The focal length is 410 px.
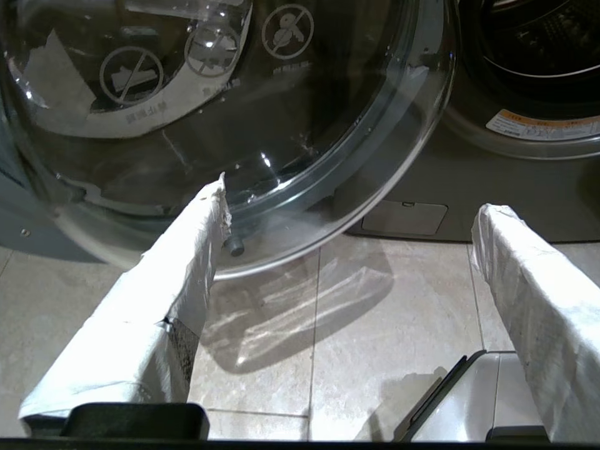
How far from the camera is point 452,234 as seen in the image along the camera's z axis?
899 millimetres

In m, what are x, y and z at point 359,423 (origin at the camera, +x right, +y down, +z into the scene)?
(0.108, 0.362, 0.734)

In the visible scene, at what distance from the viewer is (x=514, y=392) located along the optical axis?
1.649 ft

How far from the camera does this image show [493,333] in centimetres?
82.2

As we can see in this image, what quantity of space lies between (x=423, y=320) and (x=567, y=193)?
377mm

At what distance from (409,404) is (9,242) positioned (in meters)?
0.676

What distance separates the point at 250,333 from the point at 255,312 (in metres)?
0.044

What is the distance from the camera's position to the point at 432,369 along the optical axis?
0.785 meters

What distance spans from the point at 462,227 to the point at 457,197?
10.8 centimetres

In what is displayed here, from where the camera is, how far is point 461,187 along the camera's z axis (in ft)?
2.518

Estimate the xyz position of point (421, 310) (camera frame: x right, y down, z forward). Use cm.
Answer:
(25.5, 18.1, 84.9)

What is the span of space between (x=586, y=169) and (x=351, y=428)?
2.081 ft

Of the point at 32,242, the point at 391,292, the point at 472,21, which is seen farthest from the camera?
the point at 391,292

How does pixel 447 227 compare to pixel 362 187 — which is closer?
pixel 362 187

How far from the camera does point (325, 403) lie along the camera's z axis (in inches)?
29.65

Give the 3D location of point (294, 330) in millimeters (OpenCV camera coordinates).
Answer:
(-13, 216, 830)

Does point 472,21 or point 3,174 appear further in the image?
point 472,21

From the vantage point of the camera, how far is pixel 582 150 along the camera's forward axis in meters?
0.684

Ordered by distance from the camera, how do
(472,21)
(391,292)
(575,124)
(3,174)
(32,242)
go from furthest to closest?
(391,292), (575,124), (472,21), (32,242), (3,174)

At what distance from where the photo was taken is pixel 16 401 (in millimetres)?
758

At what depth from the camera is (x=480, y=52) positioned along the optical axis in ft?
1.859

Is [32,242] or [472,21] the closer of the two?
[32,242]

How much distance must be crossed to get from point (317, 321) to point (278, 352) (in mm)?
101
